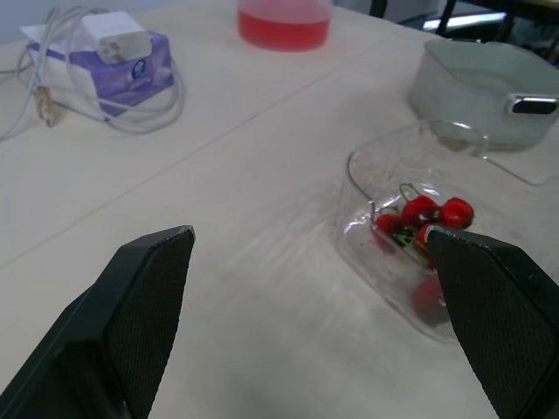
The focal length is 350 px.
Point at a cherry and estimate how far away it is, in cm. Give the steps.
Location: (457, 209)
Endpoints: (442, 213), (473, 213)
Size in the image = 473 - 442 = 31 px
Physical size ~ 2.6 cm
Depth = focal length * physical size / size in the image = 350 * 2.6 / 31 = 29.4 cm
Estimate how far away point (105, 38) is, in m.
0.359
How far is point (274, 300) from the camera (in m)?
0.243
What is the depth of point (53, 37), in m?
0.366
